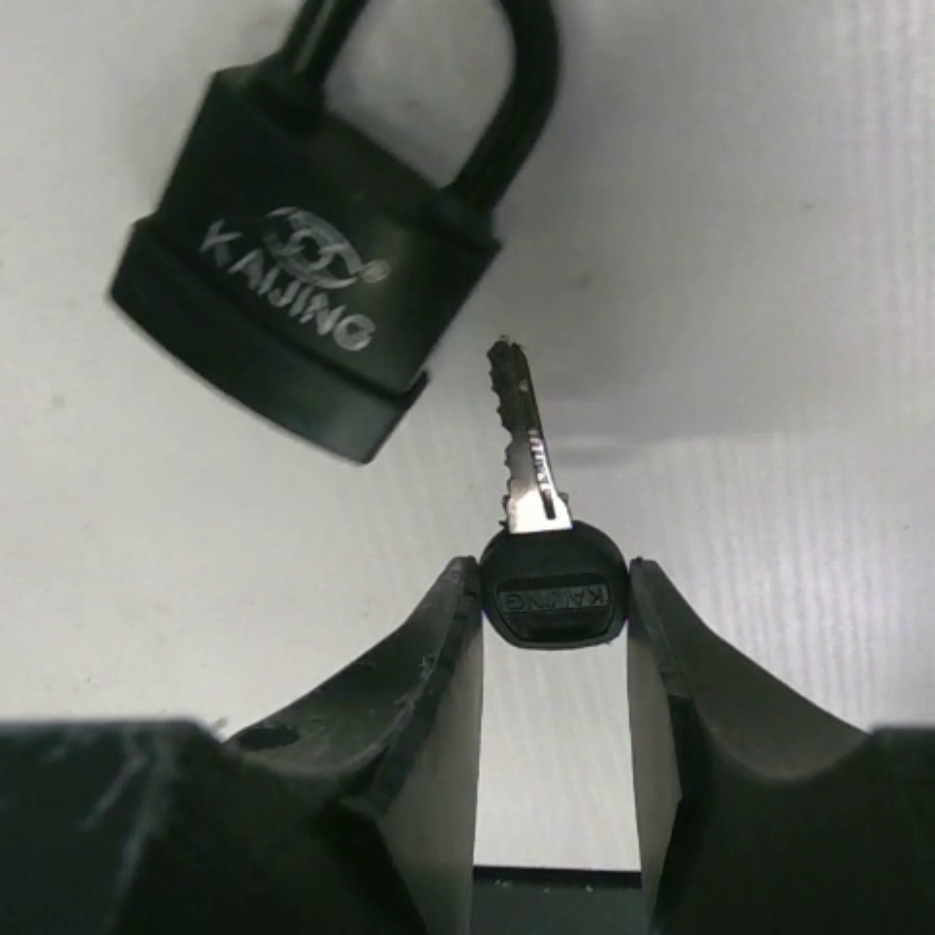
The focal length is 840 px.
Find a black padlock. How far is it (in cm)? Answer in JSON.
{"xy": [306, 261], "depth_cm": 13.7}
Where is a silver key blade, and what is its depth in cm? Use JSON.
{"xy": [534, 505], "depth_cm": 13.6}
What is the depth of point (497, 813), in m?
0.253
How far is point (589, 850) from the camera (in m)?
0.256
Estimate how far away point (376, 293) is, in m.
0.139
